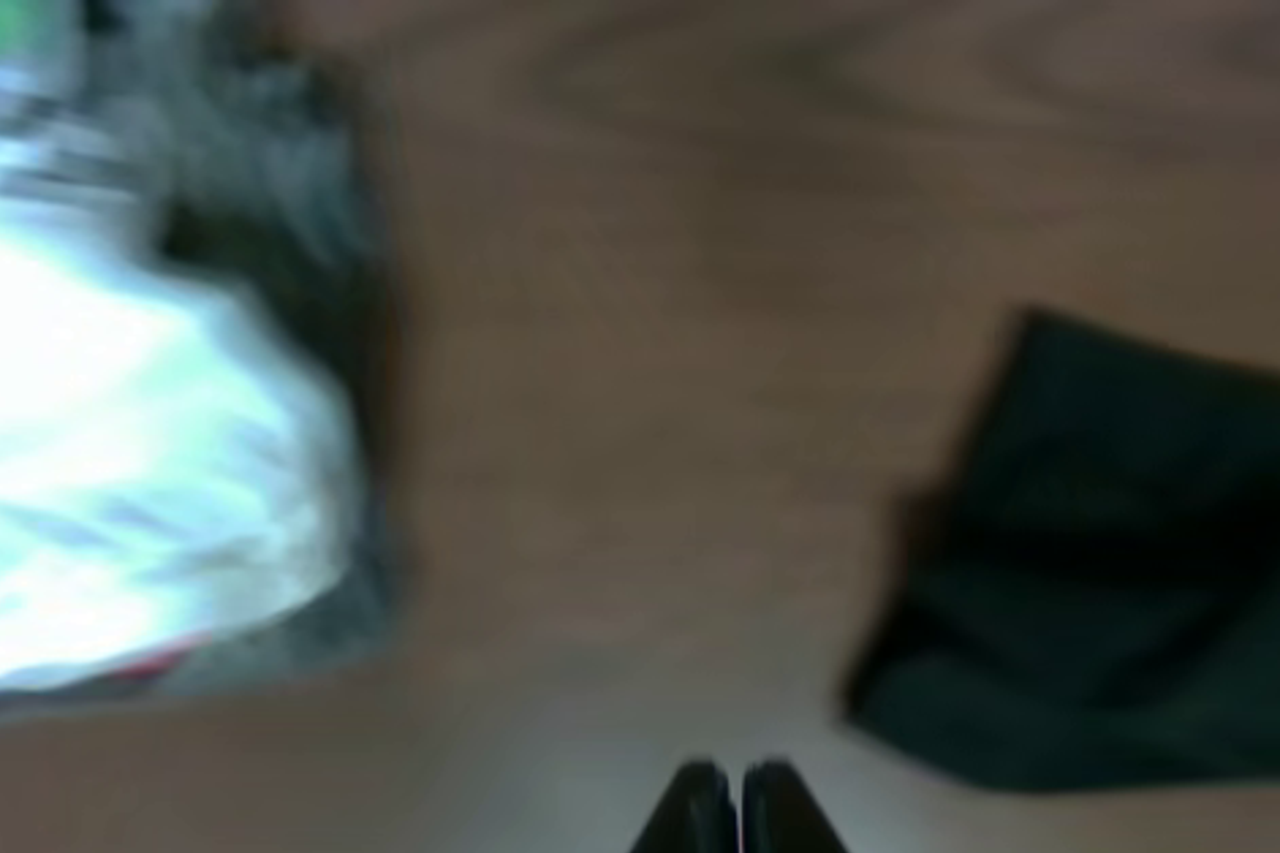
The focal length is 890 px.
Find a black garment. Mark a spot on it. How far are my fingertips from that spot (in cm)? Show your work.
Where the fingertips would meet: at (732, 802), depth ≈ 9.5 cm
Black garment: at (1256, 579), depth ≈ 37.7 cm
Ahead = object depth − fingertip depth = 37.7 − 9.5 = 28.2 cm
Right of the fingertips ≈ 22.2 cm
Down from the fingertips ≈ 0.5 cm
Total distance = √(ahead² + right² + down²) = √(28.2² + 22.2² + 0.5²) = 35.9 cm
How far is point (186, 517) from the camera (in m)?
0.261
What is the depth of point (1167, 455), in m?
0.385
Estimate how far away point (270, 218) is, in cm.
31.7
